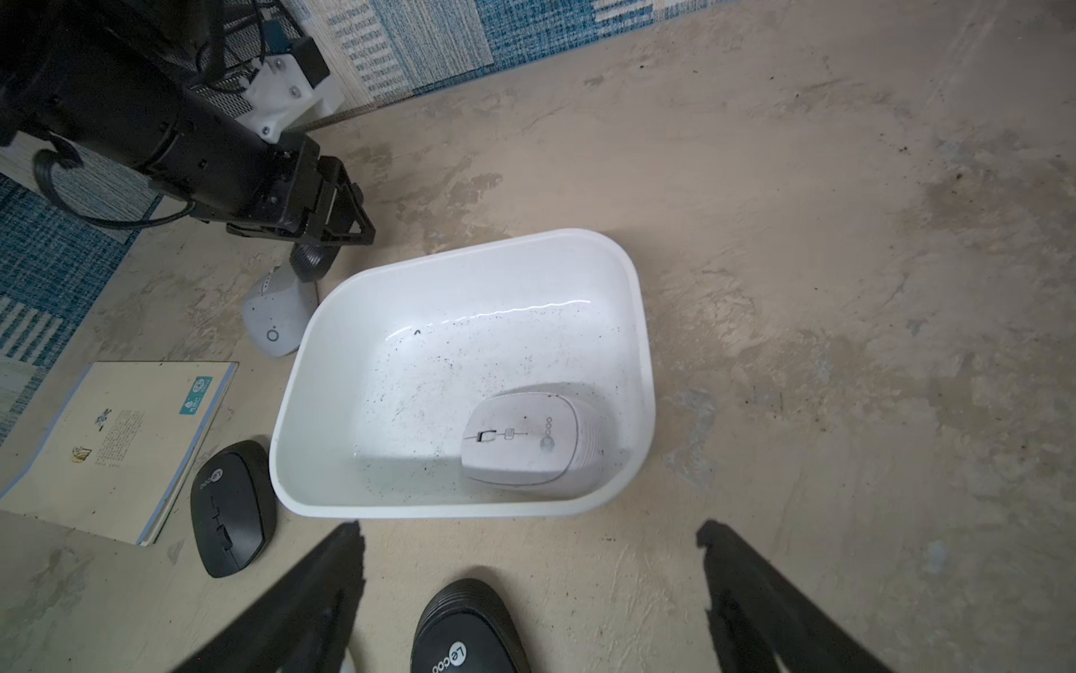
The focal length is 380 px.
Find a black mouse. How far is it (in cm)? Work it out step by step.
Pixel: (233, 501)
Endpoints: (222, 449), (244, 567)
Size in the image = √((244 - 222)² + (567 - 449)²) = 120 px
Real size ≈ 8.9 cm
Depth = focal length × real size / size in the image = 380 × 8.9 / 120 = 28.2 cm
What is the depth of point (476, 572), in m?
0.244
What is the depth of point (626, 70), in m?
0.423
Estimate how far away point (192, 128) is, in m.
0.226
